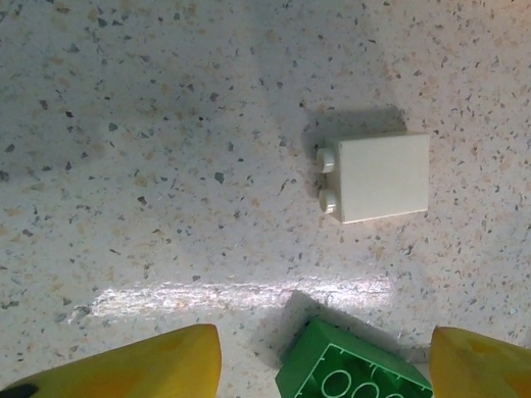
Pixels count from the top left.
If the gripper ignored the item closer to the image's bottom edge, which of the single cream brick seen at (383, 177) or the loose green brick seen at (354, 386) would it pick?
The single cream brick.
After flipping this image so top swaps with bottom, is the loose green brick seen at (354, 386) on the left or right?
Right.
